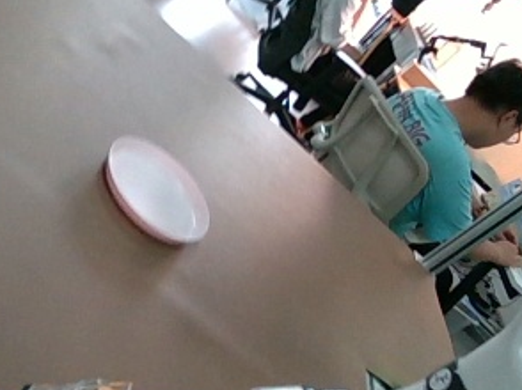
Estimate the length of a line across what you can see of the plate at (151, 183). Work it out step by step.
Physical size ≈ 18.6 cm
Edges: (111, 147), (202, 238)
Size in the image = √((202 − 111)² + (238 − 147)²) = 129 px
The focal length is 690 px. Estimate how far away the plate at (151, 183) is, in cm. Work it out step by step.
Distance = focal length × physical size / size in the image = 690 × 18.6 / 129 = 99.5 cm
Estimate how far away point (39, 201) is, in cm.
83.1
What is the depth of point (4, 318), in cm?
67.6
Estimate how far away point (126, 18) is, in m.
1.40
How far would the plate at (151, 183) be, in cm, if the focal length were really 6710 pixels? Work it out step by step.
Distance = focal length × physical size / size in the image = 6710 × 18.6 / 129 = 967.5 cm
